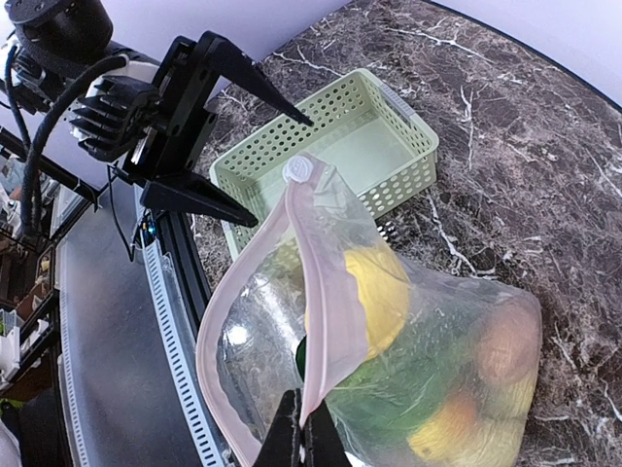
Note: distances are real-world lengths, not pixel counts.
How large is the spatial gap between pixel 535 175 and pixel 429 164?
0.157m

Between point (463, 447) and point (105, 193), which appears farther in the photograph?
point (105, 193)

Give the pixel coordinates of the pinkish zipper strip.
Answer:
[326,292]

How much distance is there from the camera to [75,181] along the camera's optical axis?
2.563ft

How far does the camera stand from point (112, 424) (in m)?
0.497

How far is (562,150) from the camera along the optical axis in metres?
0.357

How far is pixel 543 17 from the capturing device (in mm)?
376

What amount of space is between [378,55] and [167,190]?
0.555 metres

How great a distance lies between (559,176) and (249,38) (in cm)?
73.4

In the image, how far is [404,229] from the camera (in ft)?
1.389

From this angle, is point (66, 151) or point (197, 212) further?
point (66, 151)

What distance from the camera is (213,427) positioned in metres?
0.414

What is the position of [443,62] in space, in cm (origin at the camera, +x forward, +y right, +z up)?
(50.8, 25.5, 30.8)

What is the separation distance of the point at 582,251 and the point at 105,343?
830mm

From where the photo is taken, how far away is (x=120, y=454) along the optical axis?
462 millimetres

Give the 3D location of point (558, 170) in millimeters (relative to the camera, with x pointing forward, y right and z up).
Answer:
(352, 346, 85)

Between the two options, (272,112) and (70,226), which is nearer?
(272,112)

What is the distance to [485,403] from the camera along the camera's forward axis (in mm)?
245
